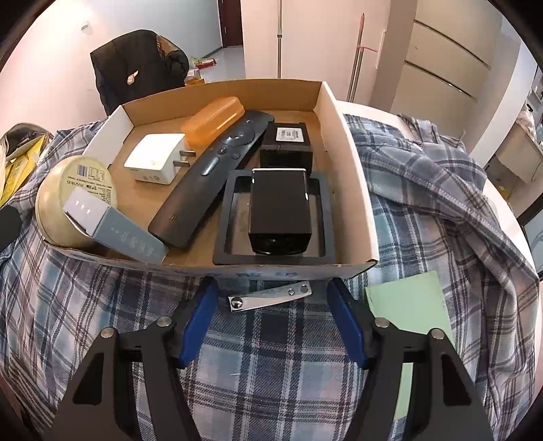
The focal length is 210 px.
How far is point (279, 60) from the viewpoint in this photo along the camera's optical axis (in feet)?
3.59

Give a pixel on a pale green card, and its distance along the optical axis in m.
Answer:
[411,302], 0.113 m

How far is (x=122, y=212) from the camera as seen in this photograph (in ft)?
0.49

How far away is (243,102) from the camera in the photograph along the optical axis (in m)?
0.19

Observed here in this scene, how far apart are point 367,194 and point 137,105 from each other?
257 mm

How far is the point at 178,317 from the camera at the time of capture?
3.06 inches

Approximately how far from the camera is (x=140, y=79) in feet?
2.73

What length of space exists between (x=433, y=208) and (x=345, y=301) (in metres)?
0.12

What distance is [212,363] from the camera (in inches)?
3.97

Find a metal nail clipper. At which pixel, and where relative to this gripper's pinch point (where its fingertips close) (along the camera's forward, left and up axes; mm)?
[270,299], offset (-9, 1, -7)

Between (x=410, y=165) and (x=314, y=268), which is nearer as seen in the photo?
(x=314, y=268)

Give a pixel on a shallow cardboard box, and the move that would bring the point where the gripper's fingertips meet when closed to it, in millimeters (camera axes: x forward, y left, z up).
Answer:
(343,163), offset (7, -50, 81)

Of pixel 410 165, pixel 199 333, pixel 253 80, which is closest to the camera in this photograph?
pixel 199 333

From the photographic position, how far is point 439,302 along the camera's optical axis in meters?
0.11

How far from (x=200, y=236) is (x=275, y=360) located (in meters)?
0.09

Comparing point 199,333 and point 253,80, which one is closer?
point 199,333

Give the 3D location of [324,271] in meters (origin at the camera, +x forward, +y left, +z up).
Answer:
(0.102, -0.027, -0.023)

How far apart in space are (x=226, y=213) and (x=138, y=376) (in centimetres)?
12.9

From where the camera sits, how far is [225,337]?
4.31 inches

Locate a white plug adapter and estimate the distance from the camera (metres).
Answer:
(154, 158), 0.149 metres

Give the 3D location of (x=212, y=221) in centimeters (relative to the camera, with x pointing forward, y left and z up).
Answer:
(14.3, 4.1, 0.4)

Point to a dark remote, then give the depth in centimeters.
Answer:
(214, 173), 14.8 centimeters

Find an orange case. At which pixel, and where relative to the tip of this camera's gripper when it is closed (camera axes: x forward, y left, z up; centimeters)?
[212, 120], offset (3.2, 5.2, 12.9)
